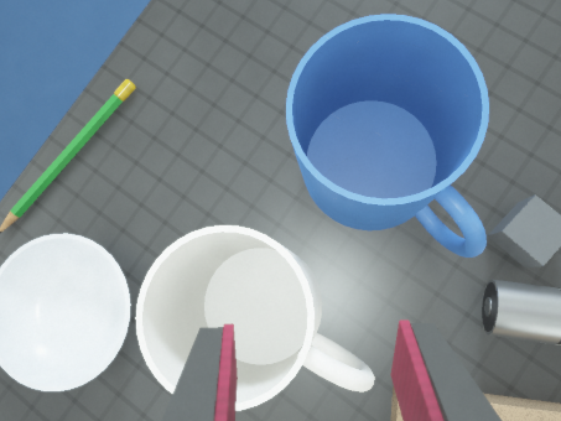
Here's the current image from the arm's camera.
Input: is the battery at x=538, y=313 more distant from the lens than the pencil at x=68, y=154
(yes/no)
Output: no
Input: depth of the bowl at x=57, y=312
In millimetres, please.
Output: roughly 349 millimetres
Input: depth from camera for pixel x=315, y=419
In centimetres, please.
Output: roughly 32.4 centimetres
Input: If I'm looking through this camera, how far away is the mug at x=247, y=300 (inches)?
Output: roughly 13.2 inches
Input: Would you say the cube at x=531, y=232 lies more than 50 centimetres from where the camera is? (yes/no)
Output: no
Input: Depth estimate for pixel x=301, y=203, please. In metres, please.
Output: roughly 0.345 metres
